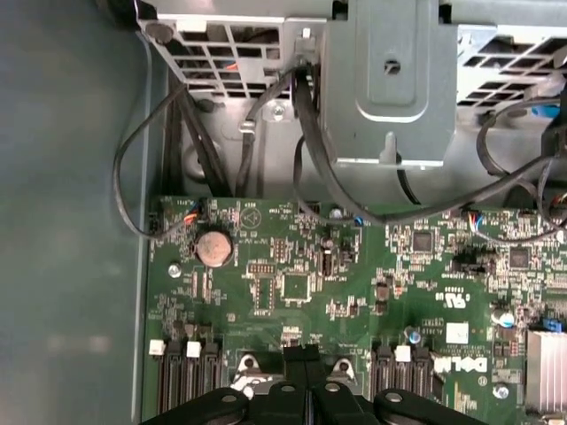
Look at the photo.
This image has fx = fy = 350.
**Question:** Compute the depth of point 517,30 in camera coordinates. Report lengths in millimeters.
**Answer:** Around 132 millimeters.

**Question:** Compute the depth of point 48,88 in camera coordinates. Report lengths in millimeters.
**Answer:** Around 124 millimeters.

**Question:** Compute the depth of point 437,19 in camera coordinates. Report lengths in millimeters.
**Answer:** Around 128 millimeters.

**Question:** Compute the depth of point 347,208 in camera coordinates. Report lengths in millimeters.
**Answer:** Around 164 millimeters.

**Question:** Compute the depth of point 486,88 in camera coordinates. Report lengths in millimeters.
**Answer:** Around 189 millimeters.

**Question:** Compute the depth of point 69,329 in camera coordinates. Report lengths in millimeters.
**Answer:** Around 140 millimeters.

